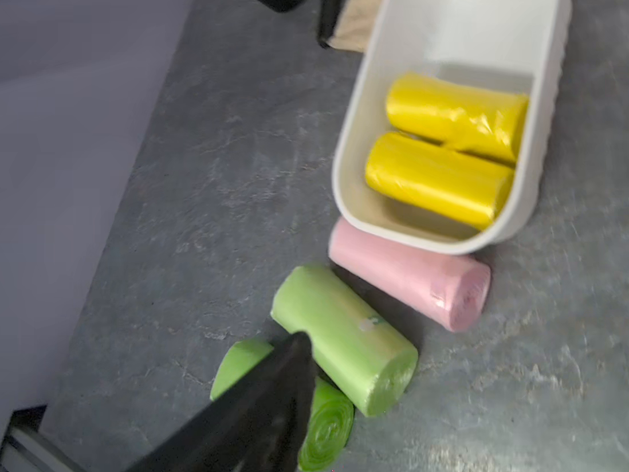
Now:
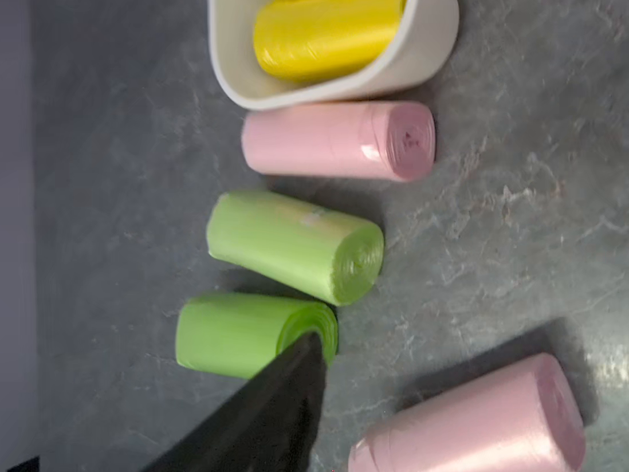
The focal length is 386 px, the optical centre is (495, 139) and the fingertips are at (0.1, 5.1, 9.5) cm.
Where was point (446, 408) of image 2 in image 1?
out of view
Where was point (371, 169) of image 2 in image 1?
[431, 311]
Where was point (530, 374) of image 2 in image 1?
out of view
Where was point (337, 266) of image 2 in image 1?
[377, 383]
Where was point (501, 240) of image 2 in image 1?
[519, 412]
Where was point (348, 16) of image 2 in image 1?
[451, 178]
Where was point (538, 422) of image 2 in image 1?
out of view
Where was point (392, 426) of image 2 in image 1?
out of view
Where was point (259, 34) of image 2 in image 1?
[375, 156]
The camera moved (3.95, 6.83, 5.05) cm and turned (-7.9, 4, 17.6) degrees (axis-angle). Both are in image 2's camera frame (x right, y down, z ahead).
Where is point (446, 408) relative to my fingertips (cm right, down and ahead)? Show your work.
In image 1: out of view, so can't triangulate
Depth: about 20.3 cm
Right of the camera: about -2.6 cm
Down from the camera: about 13.2 cm
From the fingertips = (right, down, depth) - fingertips = (-2.6, 13.2, 20.3) - (0.1, 5.1, 9.5) = (-2.7, 8.1, 10.8) cm
Between the fingers? no
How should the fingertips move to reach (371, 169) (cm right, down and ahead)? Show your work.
In image 1: (431, 311)
Lens distortion: small, but non-square pixels can throw off triangulation
Depth: about 21.6 cm
Right of the camera = (x - centre x) * depth / focal length = (371 - 495) * 21.6 / 386 = -6.9 cm
Down from the camera = (y - centre y) * depth / focal length = (169 - 139) * 21.6 / 386 = 1.7 cm
From the fingertips = (right, down, depth) - fingertips = (-6.9, 1.7, 21.6) - (0.1, 5.1, 9.5) = (-7.0, -3.4, 12.1) cm
Between the fingers? no
